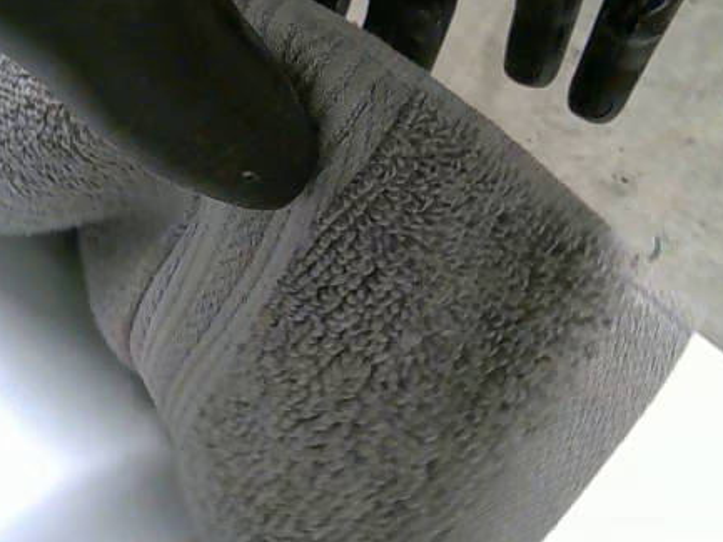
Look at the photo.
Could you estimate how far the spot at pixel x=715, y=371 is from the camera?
583 mm

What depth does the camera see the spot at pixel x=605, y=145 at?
659 mm

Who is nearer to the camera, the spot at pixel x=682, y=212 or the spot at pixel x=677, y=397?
the spot at pixel x=677, y=397

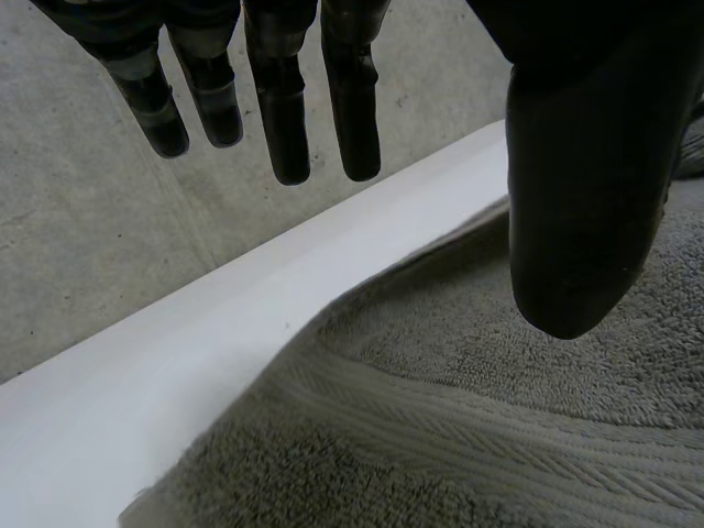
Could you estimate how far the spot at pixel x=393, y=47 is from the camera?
723 mm

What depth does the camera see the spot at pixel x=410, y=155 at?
758 mm

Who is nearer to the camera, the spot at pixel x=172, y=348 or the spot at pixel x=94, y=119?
the spot at pixel x=172, y=348

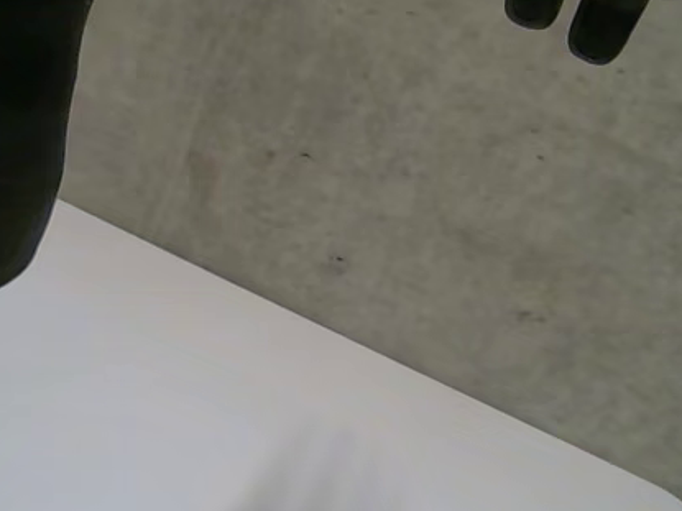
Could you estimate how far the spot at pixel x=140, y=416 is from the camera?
483 mm

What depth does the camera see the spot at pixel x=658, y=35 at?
590 mm

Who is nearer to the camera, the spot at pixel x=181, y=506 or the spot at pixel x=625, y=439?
the spot at pixel x=181, y=506

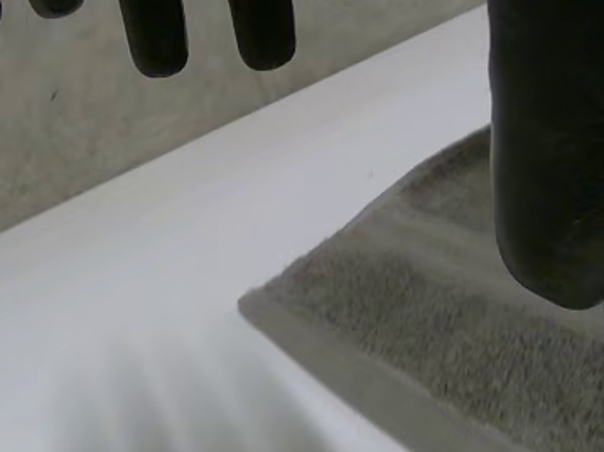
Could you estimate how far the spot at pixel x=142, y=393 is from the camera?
333 mm

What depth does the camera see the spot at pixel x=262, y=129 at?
651 mm

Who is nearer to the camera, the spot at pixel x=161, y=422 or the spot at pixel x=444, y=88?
the spot at pixel x=161, y=422

